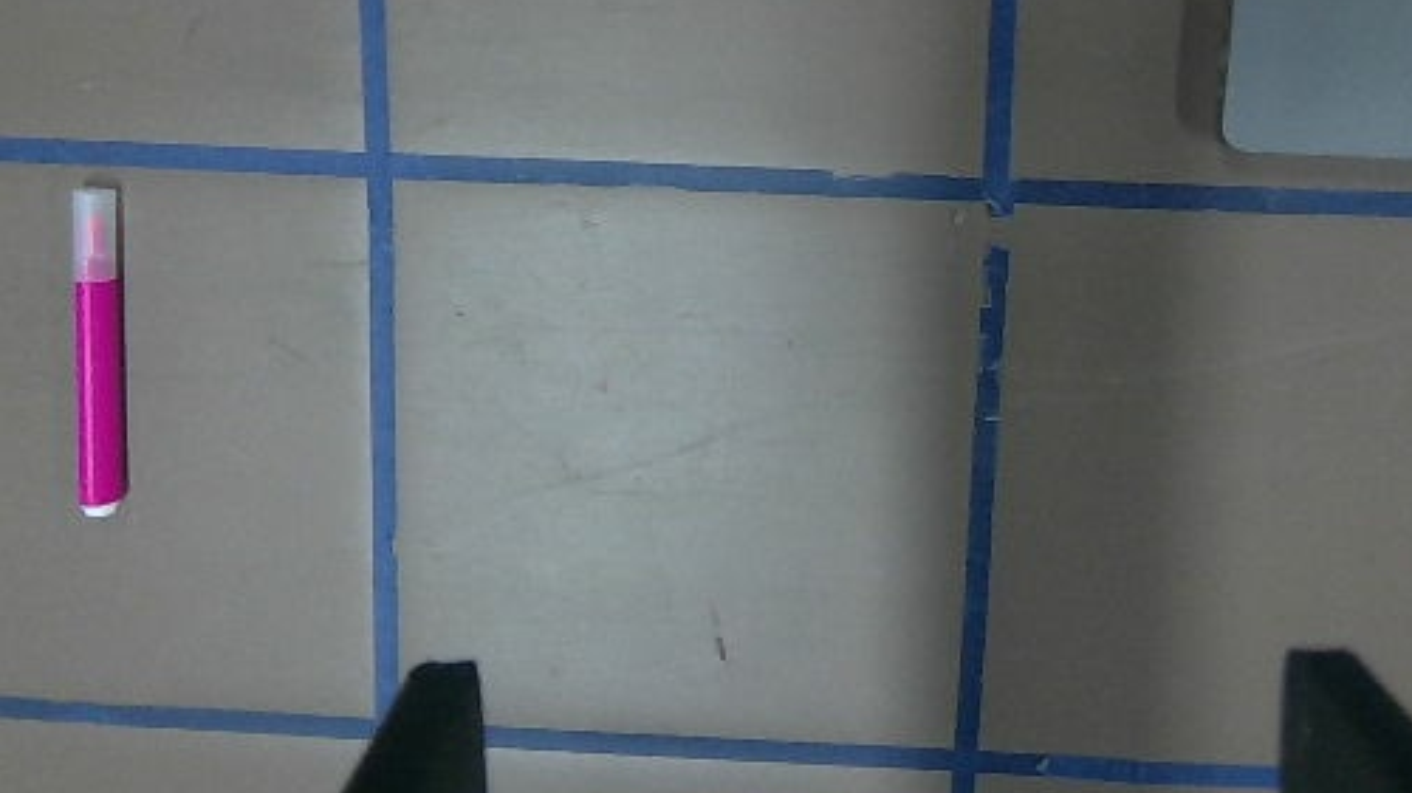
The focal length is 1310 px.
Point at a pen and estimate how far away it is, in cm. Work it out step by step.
Position in the image: (97, 207)
Endpoints: (97, 190), (102, 514)
Size in the image = √((102 - 97)² + (514 - 190)²) = 324 px
True size ≈ 13.2 cm
Distance = focal length · true size / size in the image = 1310 · 13.2 / 324 = 53.4 cm
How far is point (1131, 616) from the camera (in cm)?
53.0
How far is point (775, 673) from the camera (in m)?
0.538
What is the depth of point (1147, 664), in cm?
53.3
